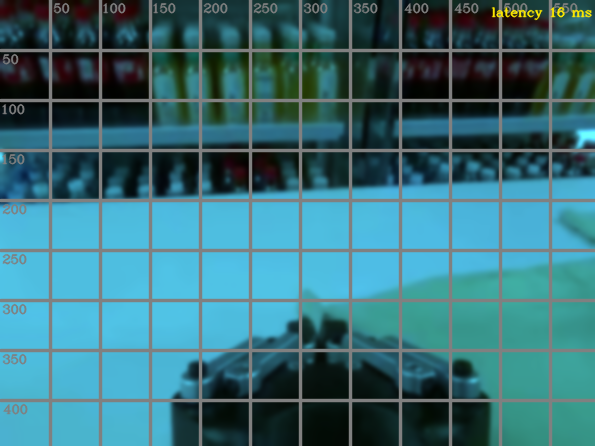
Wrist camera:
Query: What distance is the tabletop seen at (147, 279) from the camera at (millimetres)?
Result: 298 mm.
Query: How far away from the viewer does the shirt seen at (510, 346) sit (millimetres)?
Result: 252 mm.
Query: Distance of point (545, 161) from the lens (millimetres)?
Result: 1187 mm.
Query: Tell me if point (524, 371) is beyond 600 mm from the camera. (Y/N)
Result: N.
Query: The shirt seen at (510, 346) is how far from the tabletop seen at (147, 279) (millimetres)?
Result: 255 mm.
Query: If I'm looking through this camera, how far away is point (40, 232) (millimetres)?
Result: 349 mm.
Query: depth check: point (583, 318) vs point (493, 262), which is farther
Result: Point (493, 262).
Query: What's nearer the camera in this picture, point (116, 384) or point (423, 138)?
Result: Point (116, 384).
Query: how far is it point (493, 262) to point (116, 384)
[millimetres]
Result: 296 mm.
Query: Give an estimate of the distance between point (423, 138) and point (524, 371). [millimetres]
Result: 1092 mm.
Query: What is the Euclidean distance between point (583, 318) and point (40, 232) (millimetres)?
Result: 436 mm.
